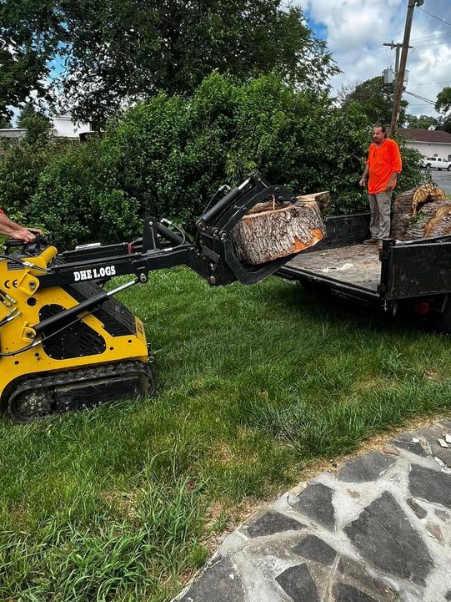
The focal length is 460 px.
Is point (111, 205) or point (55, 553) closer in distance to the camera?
point (55, 553)

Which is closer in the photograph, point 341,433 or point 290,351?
point 341,433

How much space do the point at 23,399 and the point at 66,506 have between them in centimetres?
116

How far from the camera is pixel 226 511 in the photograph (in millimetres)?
2650

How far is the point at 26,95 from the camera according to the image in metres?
20.7

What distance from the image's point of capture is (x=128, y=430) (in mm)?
3343

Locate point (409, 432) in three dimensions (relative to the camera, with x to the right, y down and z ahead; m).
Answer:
(1.30, 0.92, 3.30)

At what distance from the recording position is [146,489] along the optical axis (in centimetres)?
278

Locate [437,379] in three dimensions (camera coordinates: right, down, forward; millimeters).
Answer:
(1806, 658, 3922)

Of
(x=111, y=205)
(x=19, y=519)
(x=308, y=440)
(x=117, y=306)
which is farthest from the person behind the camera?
(x=111, y=205)

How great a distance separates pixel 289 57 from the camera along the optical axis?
689 inches

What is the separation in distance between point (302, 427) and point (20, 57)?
76.0 ft

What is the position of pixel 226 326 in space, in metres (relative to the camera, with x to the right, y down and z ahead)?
(0.02, 0.28, 5.36)

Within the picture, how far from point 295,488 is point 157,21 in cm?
1568

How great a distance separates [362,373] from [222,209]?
6.17ft

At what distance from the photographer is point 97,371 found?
365 cm

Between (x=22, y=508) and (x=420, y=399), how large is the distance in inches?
109

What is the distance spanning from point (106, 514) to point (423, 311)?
10.6ft

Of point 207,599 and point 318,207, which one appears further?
point 318,207

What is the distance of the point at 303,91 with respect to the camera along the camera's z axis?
9.88 metres

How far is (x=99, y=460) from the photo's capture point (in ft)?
9.98

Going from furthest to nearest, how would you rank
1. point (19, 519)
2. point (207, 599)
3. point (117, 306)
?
point (117, 306) > point (19, 519) > point (207, 599)

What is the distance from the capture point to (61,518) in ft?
8.46
